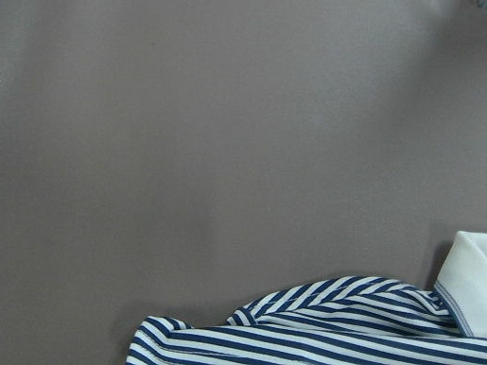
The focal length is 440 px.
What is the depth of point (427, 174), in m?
0.29
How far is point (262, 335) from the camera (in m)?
0.23
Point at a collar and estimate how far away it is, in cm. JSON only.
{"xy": [468, 285], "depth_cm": 25.0}
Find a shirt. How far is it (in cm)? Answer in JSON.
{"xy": [348, 320], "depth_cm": 24.2}
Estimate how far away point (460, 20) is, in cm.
34.9
